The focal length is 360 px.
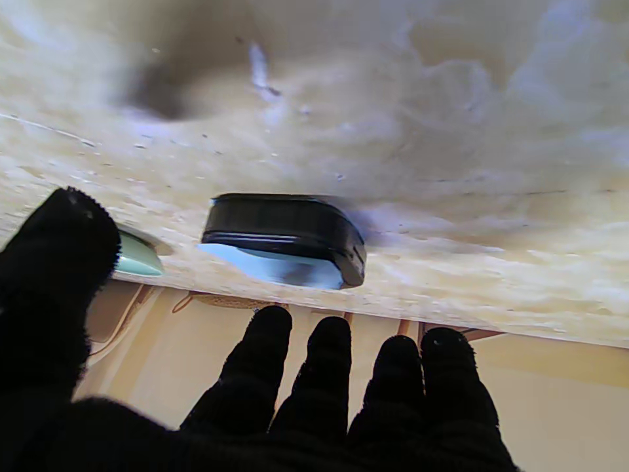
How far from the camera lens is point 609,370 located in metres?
0.352

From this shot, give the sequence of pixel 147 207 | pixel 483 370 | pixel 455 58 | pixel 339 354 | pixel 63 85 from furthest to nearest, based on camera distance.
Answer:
pixel 483 370 → pixel 147 207 → pixel 339 354 → pixel 63 85 → pixel 455 58

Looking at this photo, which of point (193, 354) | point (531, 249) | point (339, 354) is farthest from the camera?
point (193, 354)

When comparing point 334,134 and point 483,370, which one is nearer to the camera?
point 334,134

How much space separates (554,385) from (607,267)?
256mm

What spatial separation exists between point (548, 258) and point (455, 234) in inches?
1.87

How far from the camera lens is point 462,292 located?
25.7 cm

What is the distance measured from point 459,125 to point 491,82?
0.015 m

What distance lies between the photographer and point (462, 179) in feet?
0.386

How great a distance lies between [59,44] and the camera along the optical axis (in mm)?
86

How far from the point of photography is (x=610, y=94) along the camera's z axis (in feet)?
0.255

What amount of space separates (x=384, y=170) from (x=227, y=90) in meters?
0.055

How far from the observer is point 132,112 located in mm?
110

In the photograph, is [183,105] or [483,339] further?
[483,339]

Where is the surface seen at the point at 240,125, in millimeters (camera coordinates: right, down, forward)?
(-23, -34, 108)

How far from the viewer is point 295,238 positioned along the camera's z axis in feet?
0.468

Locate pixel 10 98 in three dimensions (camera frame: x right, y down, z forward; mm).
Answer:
(-102, -46, 113)

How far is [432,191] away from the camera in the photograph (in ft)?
0.421

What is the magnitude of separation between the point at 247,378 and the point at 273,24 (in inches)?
3.99

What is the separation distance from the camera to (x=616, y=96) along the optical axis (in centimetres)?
7.8

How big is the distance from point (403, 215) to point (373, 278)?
0.392 ft

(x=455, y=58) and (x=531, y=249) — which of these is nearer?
(x=455, y=58)

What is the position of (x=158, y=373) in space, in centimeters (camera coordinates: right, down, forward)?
(-22.6, 19.9, 49.9)
